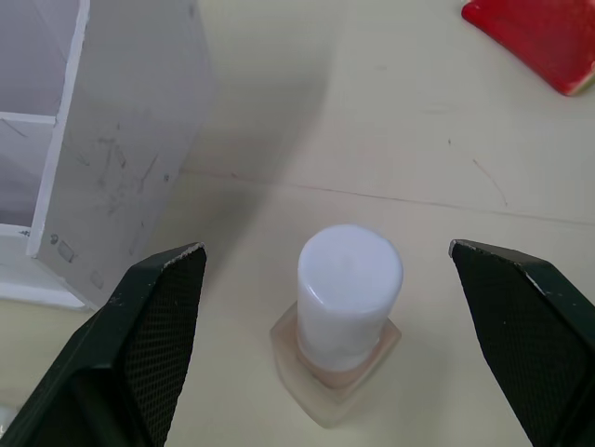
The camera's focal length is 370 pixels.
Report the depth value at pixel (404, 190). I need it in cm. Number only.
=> 22.7
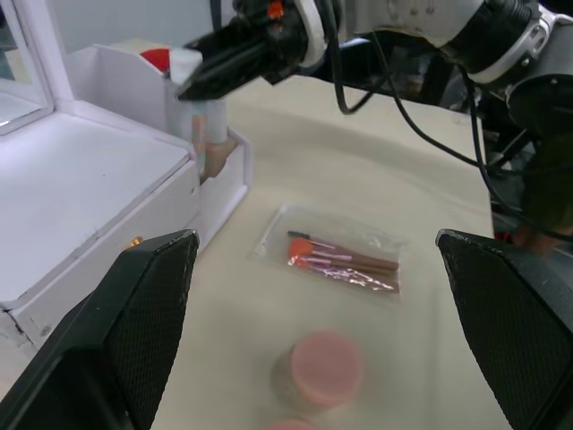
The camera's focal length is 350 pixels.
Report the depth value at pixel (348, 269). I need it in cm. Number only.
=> 35.2
